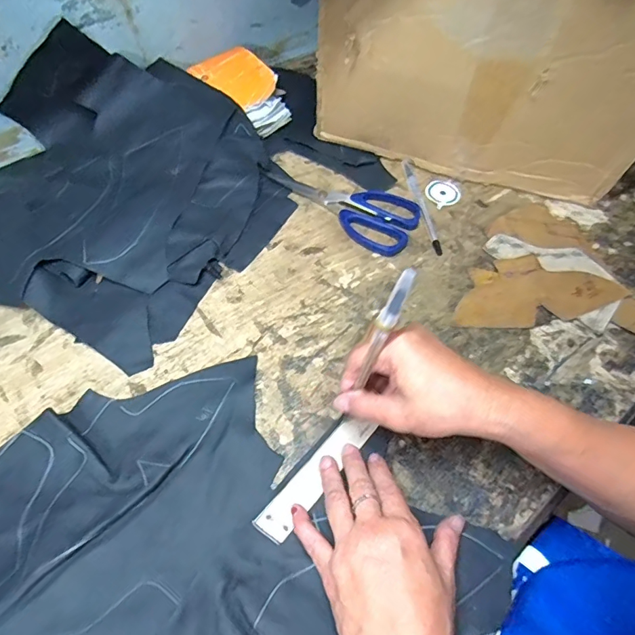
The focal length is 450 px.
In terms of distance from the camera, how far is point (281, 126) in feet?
1.872

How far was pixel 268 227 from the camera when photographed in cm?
49.0

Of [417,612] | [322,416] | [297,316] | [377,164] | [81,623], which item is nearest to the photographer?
[417,612]

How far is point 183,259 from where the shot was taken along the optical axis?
44.6 centimetres

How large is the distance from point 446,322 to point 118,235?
331mm

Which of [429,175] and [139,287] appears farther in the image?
[429,175]

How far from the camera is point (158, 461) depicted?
0.345 metres

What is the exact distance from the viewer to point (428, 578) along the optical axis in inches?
10.42

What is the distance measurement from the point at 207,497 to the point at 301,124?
457 millimetres

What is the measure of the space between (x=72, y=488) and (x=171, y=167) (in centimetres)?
33.6

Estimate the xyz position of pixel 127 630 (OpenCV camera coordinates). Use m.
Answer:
(-0.119, 0.195, 0.283)

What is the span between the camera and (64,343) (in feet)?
1.322

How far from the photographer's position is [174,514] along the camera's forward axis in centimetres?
32.5

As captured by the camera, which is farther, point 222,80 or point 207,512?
point 222,80

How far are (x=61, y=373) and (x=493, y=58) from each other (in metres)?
0.472

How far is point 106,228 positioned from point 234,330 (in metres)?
0.169

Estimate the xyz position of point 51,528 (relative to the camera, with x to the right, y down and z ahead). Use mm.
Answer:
(-183, 145, 311)

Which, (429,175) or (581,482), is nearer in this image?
(581,482)

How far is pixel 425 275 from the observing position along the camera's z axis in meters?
0.464

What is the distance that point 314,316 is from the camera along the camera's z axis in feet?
1.412

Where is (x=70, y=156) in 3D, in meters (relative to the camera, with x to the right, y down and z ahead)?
(-0.281, -0.183, 0.517)

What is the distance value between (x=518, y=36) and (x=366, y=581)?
44.1 cm

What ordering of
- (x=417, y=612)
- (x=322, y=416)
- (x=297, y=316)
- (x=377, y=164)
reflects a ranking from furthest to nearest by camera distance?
(x=377, y=164) → (x=297, y=316) → (x=322, y=416) → (x=417, y=612)
